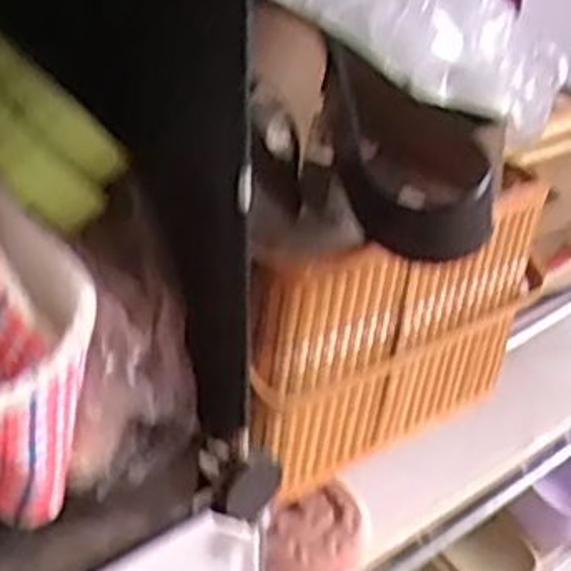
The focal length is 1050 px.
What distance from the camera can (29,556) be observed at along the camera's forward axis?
460 millimetres

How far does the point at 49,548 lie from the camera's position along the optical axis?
46.2cm

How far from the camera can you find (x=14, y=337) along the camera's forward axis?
42.2cm

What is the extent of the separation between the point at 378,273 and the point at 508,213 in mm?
104

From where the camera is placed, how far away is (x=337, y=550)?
63.9 cm

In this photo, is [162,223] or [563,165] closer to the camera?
[162,223]

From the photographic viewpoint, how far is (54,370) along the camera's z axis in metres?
0.391

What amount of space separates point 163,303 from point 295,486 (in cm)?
13.9

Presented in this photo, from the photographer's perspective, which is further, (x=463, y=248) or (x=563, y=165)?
(x=563, y=165)

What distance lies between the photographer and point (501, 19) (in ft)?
2.231

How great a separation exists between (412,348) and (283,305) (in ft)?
0.337

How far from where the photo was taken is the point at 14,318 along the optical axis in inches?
16.50

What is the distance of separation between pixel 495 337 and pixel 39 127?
0.991 ft

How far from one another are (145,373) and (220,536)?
0.086 meters

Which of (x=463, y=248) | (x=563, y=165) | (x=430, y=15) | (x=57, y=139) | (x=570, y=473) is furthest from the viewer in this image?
(x=570, y=473)

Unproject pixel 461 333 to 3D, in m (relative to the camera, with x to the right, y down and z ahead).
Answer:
(0.099, 0.027, 0.580)

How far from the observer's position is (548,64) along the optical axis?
71.2 centimetres

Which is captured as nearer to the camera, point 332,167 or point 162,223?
point 162,223

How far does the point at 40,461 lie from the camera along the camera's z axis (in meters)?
0.409

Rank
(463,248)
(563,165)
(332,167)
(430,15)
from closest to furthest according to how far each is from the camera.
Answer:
(463,248)
(332,167)
(430,15)
(563,165)

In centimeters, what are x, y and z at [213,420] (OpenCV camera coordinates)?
(-3.4, 6.5, 50.4)

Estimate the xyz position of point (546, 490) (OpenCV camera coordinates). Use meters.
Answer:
(0.248, 0.194, 0.972)

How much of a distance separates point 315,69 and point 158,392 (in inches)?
6.21
